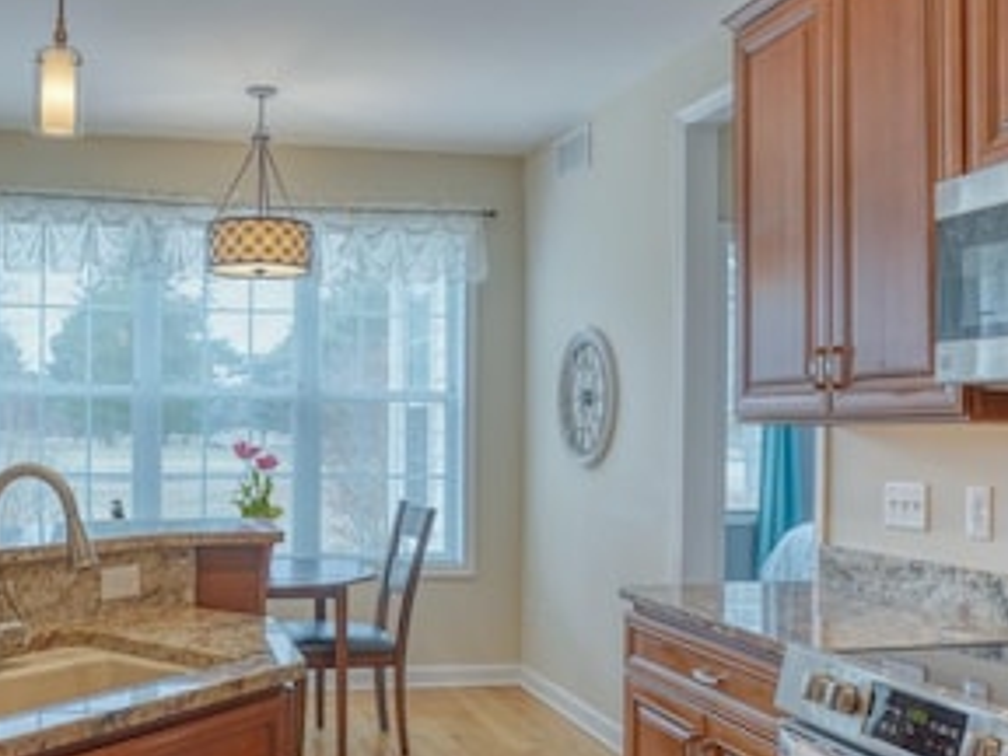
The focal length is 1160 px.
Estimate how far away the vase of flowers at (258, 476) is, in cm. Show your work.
Endpoints: (257, 440), (259, 523)
Actual size ≈ 34.8 cm
Size in pixels = √((259 - 257)² + (523 - 440)²) = 83 px
Depth = focal length × actual size / size in pixels = 1160 × 34.8 / 83 = 486.4 cm
